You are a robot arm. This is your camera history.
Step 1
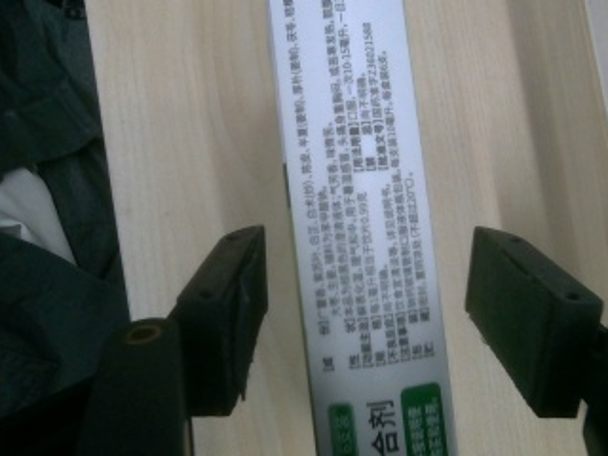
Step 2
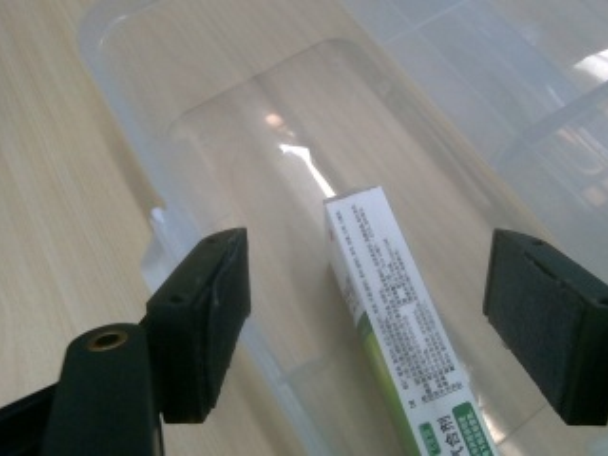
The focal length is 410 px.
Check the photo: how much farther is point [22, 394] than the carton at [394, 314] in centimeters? 9.6
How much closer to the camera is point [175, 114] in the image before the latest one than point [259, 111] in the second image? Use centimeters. 14.2
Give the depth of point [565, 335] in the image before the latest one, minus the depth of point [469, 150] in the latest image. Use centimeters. -22.6
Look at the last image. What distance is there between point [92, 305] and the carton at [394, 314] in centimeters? 20.7
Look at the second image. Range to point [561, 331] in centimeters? 7.1
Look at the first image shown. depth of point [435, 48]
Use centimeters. 17.4
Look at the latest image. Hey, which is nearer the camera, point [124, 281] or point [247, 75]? point [124, 281]
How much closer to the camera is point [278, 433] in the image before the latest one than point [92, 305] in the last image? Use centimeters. 9.9
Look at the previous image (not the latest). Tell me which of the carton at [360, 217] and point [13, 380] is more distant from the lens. point [13, 380]
